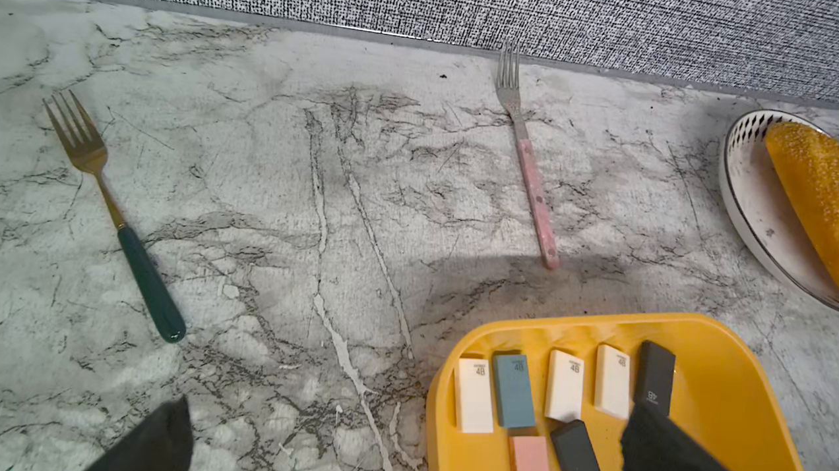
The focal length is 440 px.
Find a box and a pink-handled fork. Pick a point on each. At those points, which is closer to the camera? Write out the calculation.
Box: at (737, 387), depth ≈ 32.5 cm
Pink-handled fork: at (532, 172), depth ≈ 40.3 cm
Compare the depths: 32.5 < 40.3
Closer to the camera: box
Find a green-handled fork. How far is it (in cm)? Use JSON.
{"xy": [113, 207], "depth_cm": 31.2}
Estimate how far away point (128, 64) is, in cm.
36.4
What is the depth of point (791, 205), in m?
0.455
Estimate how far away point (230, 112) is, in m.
0.366
